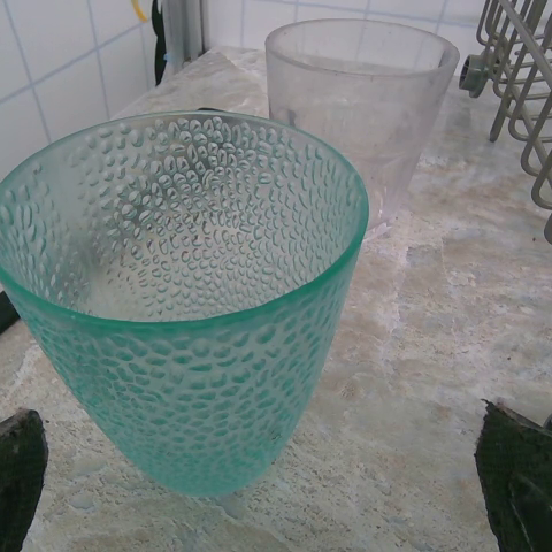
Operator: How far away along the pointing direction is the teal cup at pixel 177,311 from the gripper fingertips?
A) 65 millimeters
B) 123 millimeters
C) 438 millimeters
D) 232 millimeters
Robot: A)
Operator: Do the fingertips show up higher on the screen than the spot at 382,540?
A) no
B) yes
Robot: B)
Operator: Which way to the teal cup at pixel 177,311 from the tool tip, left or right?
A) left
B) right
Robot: A)
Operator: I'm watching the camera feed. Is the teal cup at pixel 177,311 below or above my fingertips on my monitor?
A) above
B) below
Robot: A)
